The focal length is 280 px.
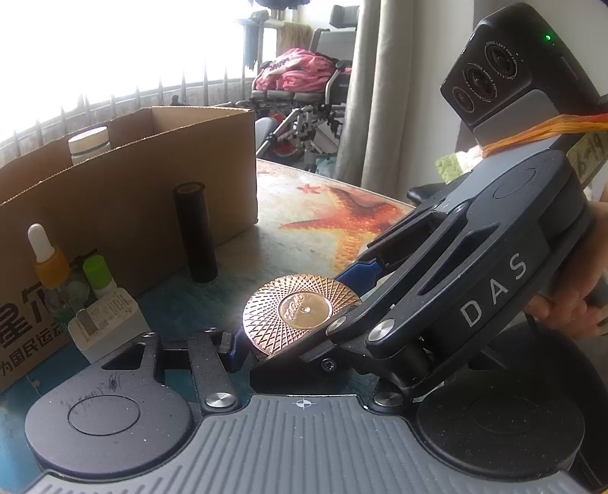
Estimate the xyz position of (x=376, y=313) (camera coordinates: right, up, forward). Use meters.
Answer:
(0.018, -0.018, 0.079)

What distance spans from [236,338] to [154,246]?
0.412ft

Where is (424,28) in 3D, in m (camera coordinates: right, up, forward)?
(0.400, 0.798, 0.720)

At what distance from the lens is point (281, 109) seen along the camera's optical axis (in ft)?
3.895

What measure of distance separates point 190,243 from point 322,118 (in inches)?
41.62

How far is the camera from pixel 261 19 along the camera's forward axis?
1252 millimetres

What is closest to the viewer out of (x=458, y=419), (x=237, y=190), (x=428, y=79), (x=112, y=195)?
(x=458, y=419)

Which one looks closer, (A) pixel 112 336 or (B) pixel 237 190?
(A) pixel 112 336

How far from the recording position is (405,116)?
94.4 centimetres

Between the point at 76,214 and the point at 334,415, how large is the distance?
0.177m

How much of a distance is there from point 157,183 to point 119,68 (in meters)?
1.442

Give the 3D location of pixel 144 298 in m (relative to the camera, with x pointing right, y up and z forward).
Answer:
(-0.124, -0.034, 0.181)

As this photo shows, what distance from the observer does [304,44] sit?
4.999 feet

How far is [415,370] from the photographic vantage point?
0.208 ft

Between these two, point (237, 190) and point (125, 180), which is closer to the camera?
point (125, 180)

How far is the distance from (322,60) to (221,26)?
78.0 centimetres

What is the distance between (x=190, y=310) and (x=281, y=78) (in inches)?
45.84

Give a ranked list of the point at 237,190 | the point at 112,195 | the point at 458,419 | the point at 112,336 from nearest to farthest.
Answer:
the point at 458,419 → the point at 112,336 → the point at 112,195 → the point at 237,190

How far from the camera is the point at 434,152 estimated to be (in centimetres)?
95.8

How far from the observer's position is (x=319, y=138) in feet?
3.957

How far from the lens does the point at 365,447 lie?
0.152 feet

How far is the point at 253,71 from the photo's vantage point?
149.0cm
